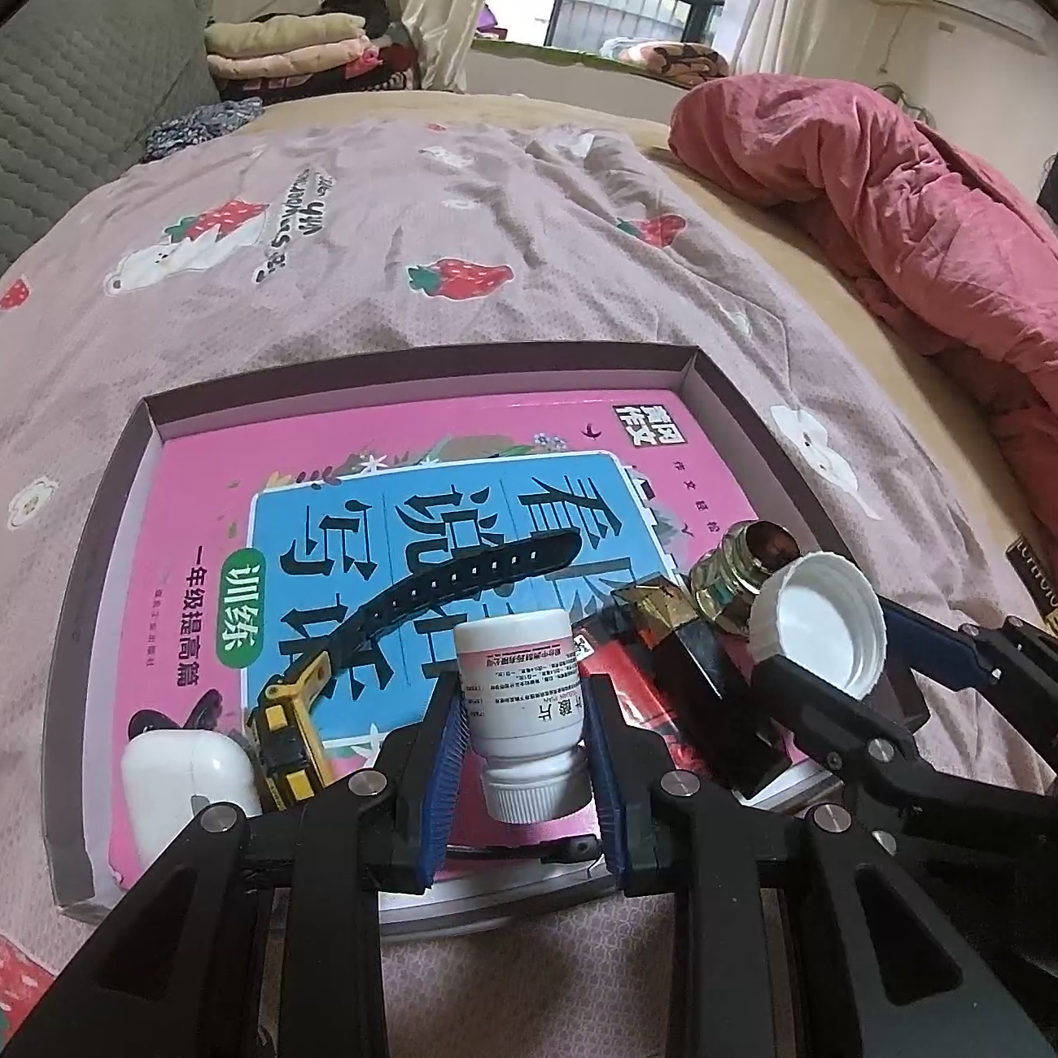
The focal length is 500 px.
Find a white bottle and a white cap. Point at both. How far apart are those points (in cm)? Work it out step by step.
White bottle: pixel (522, 696), depth ≈ 10.0 cm
White cap: pixel (815, 611), depth ≈ 14.5 cm
Difference across the image ≈ 9.6 cm
Depth difference = 14.5 − 10.0 = 4.5 cm
Straight-line distance = √(difference across the image² + depth difference²) = √(9.6² + 4.5²) = 10.6 cm
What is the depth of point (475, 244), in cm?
33.2
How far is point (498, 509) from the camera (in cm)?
20.5
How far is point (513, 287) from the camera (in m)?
0.303
